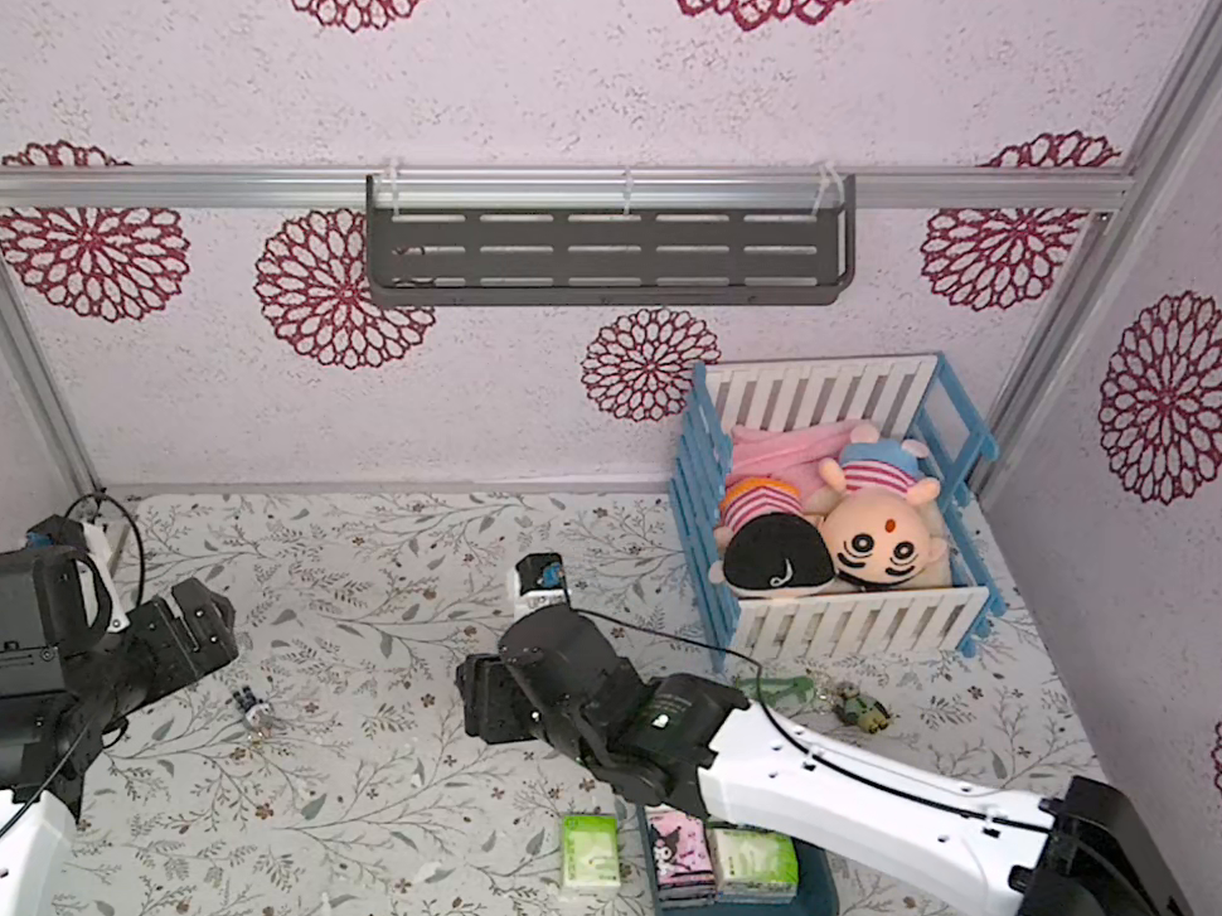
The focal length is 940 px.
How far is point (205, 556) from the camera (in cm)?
118.0
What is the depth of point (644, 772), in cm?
57.9
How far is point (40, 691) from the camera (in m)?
0.54
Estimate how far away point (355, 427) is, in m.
1.22
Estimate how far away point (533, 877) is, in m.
0.91
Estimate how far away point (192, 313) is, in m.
1.08
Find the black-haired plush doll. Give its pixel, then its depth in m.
(774, 548), 1.016 m
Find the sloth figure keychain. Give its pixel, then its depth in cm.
(866, 712), 100.9 cm
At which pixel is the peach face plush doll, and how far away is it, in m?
(874, 500), 1.042 m
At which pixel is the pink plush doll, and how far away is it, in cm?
(779, 466), 113.9 cm
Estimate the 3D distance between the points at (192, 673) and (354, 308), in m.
0.57
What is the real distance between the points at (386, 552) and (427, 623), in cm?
12.5
